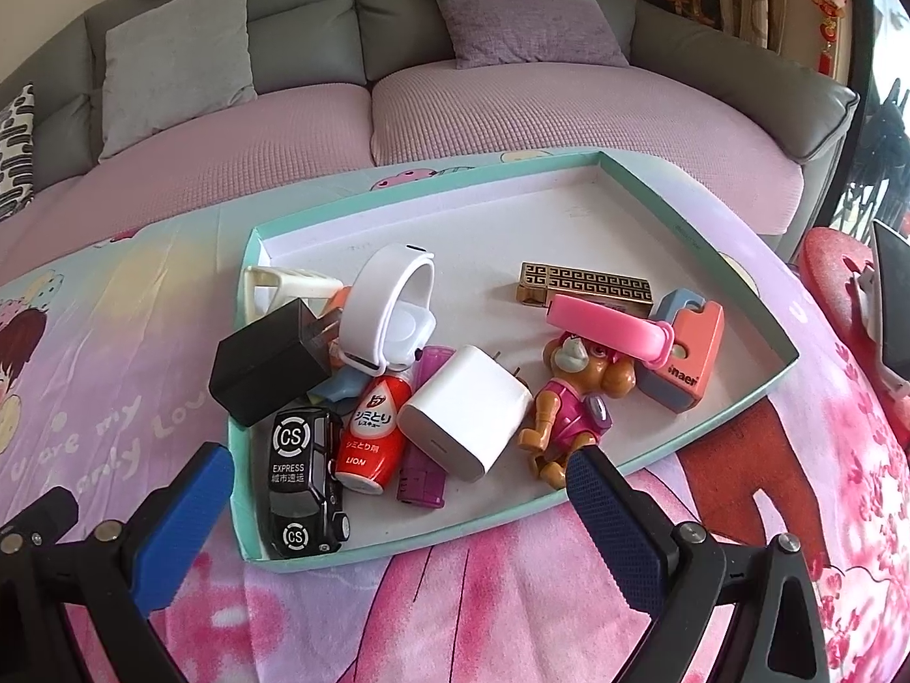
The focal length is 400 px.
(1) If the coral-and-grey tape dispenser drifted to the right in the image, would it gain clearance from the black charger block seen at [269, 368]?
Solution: Yes.
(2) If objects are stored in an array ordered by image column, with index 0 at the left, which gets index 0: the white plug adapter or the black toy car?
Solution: The black toy car.
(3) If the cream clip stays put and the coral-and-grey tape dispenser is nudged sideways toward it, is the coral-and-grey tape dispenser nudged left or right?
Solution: Left.
